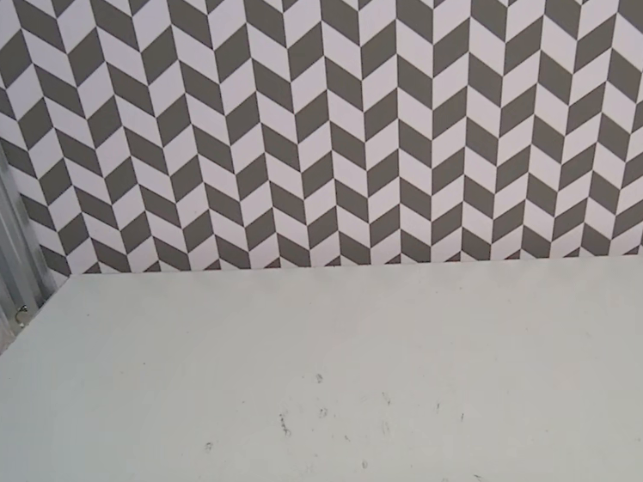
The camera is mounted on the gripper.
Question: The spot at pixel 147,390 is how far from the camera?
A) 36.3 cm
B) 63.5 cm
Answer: A

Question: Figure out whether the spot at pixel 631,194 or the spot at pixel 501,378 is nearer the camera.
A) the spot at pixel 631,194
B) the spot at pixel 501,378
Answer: B

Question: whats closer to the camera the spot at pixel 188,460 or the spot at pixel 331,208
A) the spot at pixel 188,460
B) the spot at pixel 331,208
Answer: A

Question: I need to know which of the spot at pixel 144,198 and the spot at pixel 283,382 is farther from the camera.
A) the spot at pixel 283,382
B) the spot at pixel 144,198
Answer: B

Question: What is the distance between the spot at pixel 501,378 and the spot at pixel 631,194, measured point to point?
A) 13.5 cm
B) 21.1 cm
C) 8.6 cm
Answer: B

